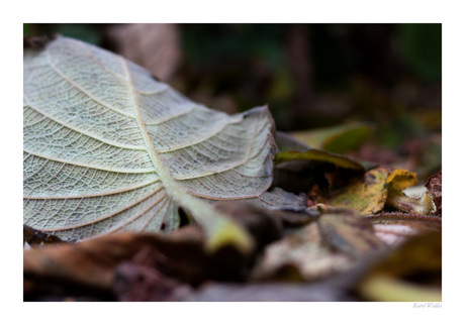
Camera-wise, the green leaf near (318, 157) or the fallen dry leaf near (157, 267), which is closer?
The nearer one is the fallen dry leaf.

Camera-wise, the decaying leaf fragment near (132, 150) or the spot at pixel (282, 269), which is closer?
The nearer one is the spot at pixel (282, 269).

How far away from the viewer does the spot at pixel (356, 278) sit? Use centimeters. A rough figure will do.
The camera is 13 cm from the spot at pixel (356, 278).

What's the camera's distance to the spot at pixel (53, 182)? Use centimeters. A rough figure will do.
18 cm, roughly.

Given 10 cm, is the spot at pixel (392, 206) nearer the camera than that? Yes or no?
No.

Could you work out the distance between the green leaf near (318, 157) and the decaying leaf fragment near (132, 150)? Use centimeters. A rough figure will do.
About 6 cm apart.

